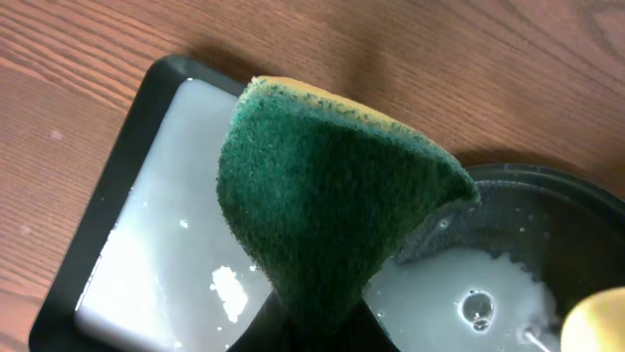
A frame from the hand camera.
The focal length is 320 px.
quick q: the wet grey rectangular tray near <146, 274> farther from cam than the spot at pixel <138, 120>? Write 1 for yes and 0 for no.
1
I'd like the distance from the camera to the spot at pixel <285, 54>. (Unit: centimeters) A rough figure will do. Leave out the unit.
28
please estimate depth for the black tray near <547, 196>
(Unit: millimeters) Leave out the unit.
286
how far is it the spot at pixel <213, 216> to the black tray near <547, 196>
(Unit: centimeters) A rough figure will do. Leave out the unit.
30
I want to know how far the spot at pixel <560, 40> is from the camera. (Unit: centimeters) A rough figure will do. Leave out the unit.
29
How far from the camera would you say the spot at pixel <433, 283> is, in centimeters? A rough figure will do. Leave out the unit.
29
